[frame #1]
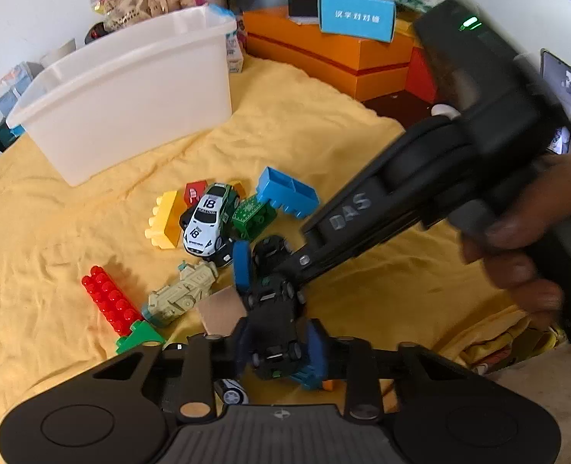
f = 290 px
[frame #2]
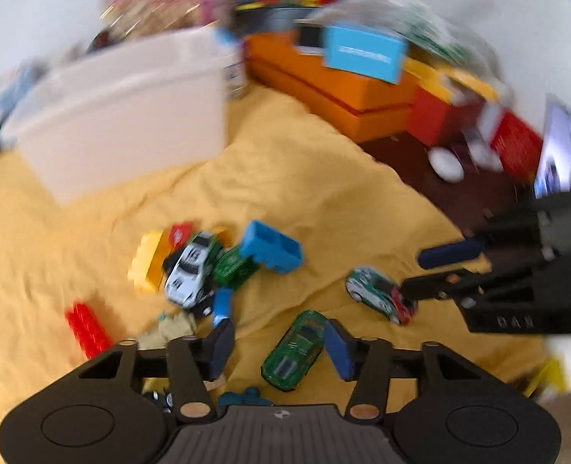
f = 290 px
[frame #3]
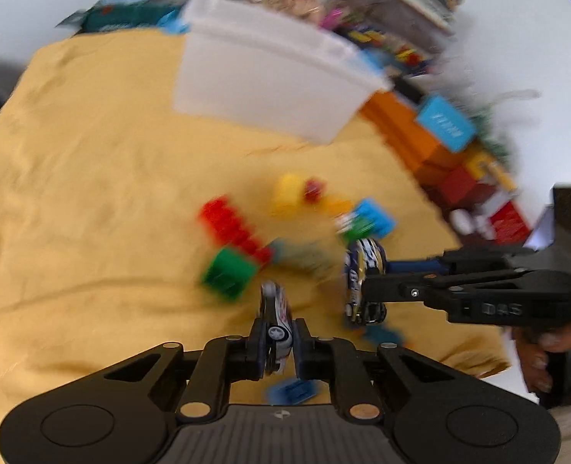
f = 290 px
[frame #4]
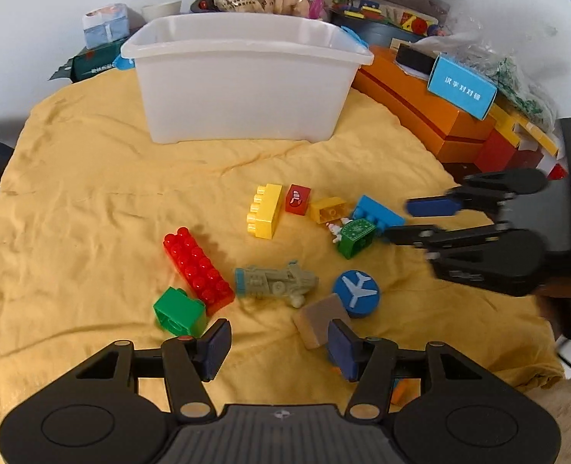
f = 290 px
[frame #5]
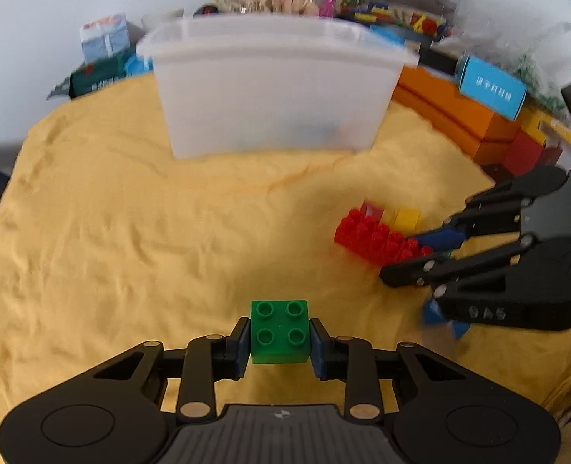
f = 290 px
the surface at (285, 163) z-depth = 0.297 m
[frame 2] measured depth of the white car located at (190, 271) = 0.202 m
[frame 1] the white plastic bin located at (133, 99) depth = 0.255 m
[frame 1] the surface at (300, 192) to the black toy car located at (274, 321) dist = 0.119 m
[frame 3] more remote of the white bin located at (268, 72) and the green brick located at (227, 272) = the white bin
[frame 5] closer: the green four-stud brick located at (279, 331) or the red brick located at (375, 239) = the green four-stud brick
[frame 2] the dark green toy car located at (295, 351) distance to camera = 0.183 m
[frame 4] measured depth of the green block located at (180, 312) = 0.173 m
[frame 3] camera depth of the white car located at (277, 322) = 0.137 m
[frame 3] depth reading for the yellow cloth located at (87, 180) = 0.208 m
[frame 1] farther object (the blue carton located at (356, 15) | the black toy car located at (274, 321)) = the blue carton
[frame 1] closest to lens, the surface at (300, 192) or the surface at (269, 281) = the surface at (269, 281)
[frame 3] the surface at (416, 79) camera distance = 0.482 m
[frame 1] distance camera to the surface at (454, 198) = 0.105 m
